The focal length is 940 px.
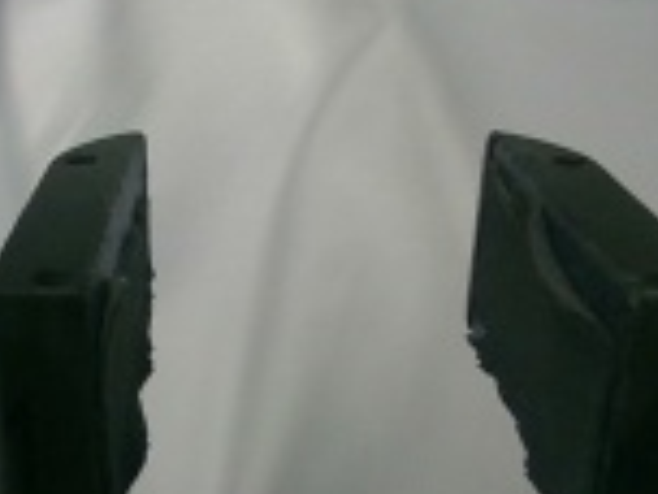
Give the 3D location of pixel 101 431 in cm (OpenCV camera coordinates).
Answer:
(-1.9, 1.5, 7.6)

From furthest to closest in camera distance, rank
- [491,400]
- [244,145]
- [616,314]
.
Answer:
[244,145] > [491,400] > [616,314]

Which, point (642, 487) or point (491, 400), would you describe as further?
point (491, 400)

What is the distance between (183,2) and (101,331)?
6.74 inches

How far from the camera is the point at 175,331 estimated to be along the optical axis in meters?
0.181

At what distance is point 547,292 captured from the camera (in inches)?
3.36

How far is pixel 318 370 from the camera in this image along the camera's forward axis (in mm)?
177

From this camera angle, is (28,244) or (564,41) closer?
(28,244)

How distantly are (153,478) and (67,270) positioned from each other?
96 millimetres

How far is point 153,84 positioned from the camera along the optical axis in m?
0.217

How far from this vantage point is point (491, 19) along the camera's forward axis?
0.230m

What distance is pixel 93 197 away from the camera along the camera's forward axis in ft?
0.305

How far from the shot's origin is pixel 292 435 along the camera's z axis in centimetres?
17.0

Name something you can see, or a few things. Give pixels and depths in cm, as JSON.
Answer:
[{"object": "cloth", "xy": [305, 444], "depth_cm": 16.9}]

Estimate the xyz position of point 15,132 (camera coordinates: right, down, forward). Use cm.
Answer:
(-7.2, -2.6, 20.9)

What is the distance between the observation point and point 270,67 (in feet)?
0.723

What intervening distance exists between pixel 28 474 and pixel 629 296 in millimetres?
50
